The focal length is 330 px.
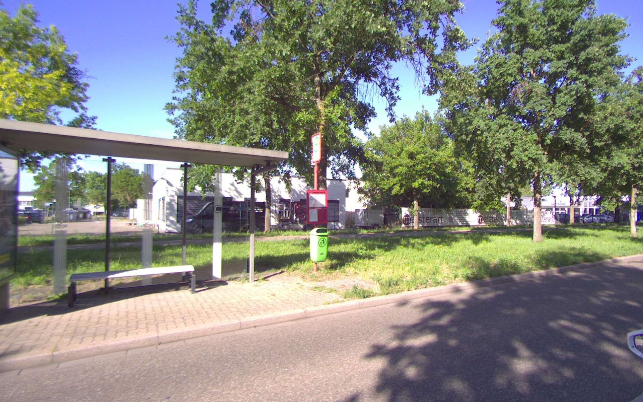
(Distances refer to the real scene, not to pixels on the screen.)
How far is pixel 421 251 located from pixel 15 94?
15.5 m

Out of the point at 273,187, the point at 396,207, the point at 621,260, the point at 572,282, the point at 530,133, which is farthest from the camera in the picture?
the point at 396,207

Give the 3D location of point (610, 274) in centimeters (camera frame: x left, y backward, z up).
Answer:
(-706, -813, -168)

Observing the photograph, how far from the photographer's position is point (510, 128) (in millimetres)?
15835

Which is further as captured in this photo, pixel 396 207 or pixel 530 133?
pixel 396 207

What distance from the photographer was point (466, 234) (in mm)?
16884

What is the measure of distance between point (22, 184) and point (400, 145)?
76.1ft

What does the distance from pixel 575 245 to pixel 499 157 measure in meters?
4.15

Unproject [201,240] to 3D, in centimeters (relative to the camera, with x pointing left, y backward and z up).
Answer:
(514, -1387, -149)

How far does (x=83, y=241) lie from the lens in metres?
12.7

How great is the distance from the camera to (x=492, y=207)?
34766 mm

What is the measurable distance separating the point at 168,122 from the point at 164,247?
4.49 meters

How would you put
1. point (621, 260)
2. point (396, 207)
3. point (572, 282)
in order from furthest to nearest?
1. point (396, 207)
2. point (621, 260)
3. point (572, 282)

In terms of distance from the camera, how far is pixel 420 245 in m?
12.9

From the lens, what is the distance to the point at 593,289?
21.4 feet

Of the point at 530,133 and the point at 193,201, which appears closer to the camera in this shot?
the point at 530,133

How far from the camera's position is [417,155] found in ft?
77.2

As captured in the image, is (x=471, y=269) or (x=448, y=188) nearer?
(x=471, y=269)

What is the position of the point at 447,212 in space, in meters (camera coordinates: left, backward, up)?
(-11.78, -31.35, -0.84)

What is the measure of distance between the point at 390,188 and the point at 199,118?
2280 centimetres

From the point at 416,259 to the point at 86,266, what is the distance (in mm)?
8480

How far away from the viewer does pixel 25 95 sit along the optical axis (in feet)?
36.6

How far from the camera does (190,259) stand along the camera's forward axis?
8.73 meters
